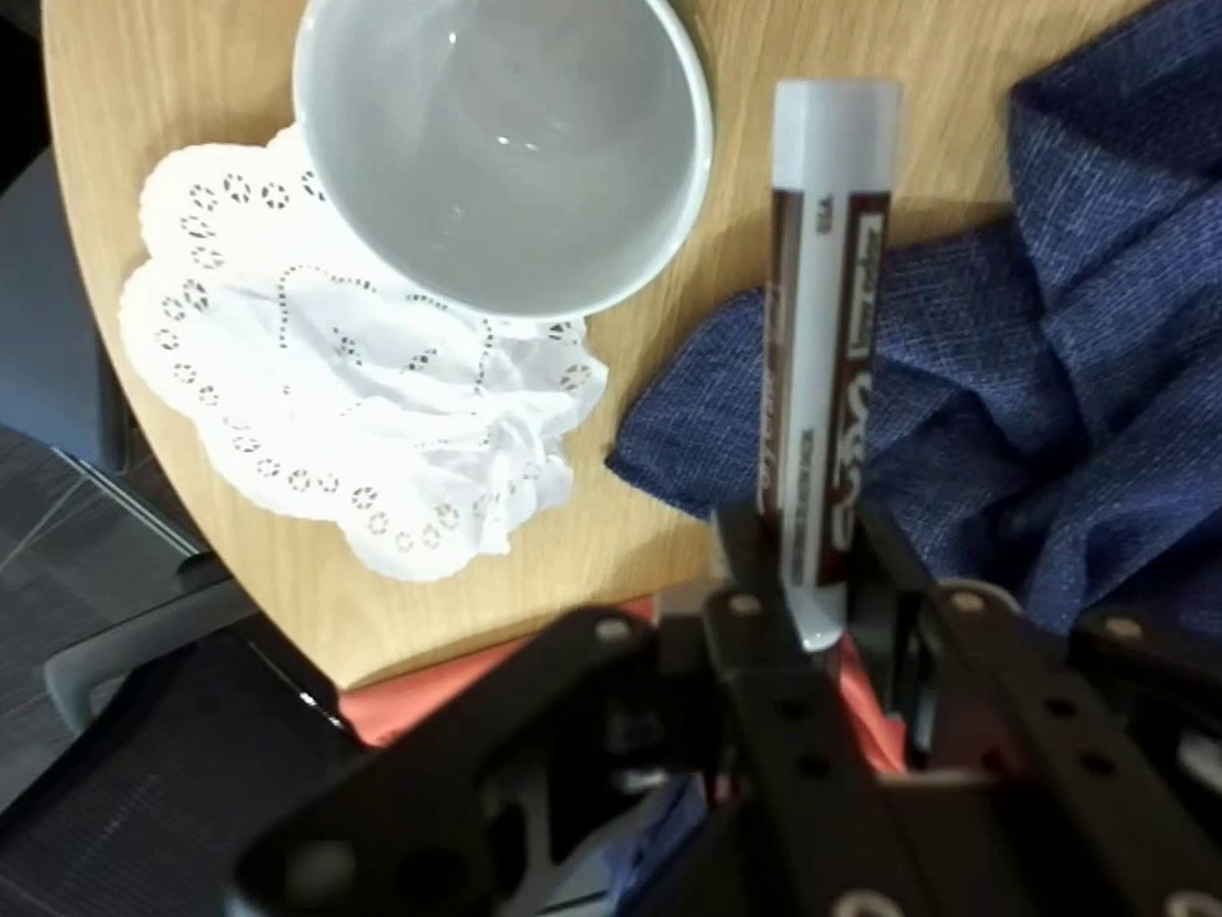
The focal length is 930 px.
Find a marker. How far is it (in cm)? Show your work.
Location: (810, 317)
Opposite edges: (763, 363), (870, 367)
Size in the image = sqrt((870 - 763)^2 + (367 - 363)^2) = 107 px
Physical size: about 1.6 cm
Depth = focal length * physical size / size in the image = 930 * 1.6 / 107 = 13.9 cm
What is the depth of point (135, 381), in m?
0.48
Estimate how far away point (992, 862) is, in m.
0.09
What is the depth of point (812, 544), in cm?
15.4
